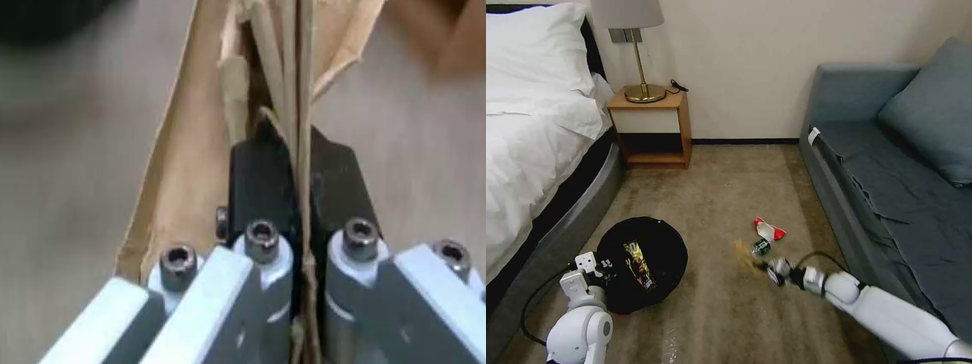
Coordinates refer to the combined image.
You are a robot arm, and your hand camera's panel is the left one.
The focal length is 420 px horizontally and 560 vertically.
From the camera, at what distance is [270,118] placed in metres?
0.127

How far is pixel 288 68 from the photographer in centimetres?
11.6

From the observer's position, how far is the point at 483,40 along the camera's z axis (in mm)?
837

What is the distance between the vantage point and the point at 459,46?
2.640ft

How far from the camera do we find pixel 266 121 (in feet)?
0.426
